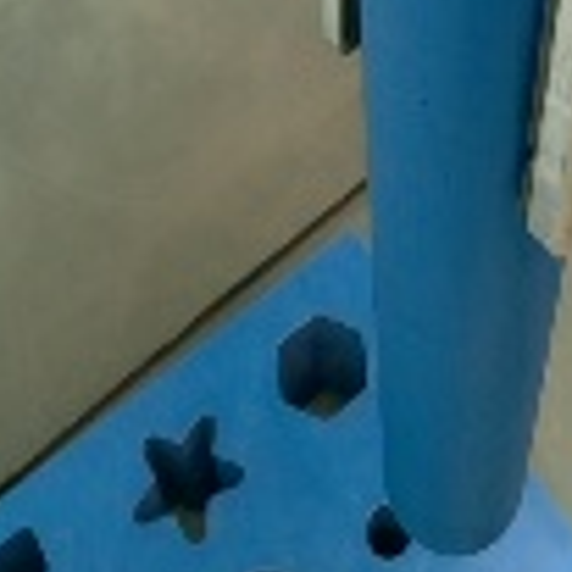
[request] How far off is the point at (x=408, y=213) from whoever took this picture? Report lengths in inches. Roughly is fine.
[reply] That's 6 in.
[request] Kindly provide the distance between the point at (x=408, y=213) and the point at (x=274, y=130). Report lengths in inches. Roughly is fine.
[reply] Roughly 13 in in a straight line.
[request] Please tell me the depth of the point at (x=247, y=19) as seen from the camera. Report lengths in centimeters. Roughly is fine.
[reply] The depth is 48 cm.
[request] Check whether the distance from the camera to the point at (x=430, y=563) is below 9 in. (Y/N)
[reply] N
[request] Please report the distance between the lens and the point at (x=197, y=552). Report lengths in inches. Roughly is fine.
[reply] Roughly 14 in.
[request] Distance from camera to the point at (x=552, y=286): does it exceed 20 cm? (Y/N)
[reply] N
